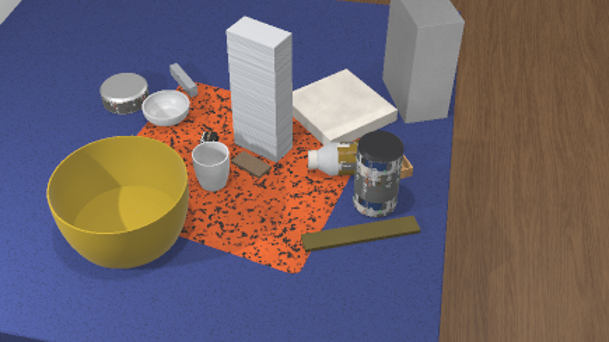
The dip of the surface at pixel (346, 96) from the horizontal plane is 0 deg.
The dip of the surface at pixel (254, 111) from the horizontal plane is 90 deg.
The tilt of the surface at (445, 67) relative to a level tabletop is 90 deg.
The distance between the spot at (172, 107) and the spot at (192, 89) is 2 inches.
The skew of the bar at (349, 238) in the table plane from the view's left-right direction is 14 deg.
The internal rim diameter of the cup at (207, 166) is 2 inches.
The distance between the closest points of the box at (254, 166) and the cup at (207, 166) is 1 inch.
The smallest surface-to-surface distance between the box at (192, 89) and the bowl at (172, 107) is 1 inch.
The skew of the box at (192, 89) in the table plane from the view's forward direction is 33 deg.
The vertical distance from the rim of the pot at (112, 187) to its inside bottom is 4 inches.
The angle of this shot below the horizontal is 44 deg.
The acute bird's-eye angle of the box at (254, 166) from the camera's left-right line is 38 deg.
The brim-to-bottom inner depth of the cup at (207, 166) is 2 inches.
